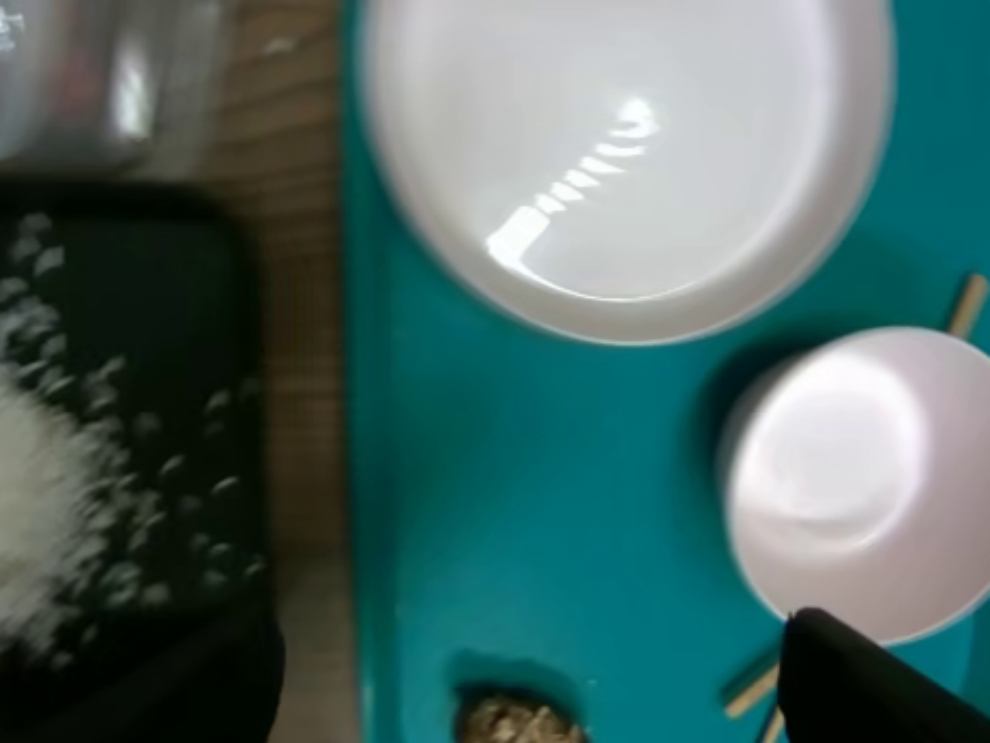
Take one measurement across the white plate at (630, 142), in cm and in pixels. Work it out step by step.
Real span ≈ 17.8 cm
Opposite edges: (385, 171), (872, 171)
Span in the image = 872 - 385 = 487 px
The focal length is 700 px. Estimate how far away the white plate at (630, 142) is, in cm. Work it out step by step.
Depth = focal length × real span / span in the image = 700 × 17.8 / 487 = 25.6 cm
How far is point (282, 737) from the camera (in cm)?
28.5
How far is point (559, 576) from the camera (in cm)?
29.0
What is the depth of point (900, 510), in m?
0.305
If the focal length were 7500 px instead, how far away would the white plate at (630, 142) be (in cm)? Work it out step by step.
Depth = focal length × real span / span in the image = 7500 × 17.8 / 487 = 274.1 cm
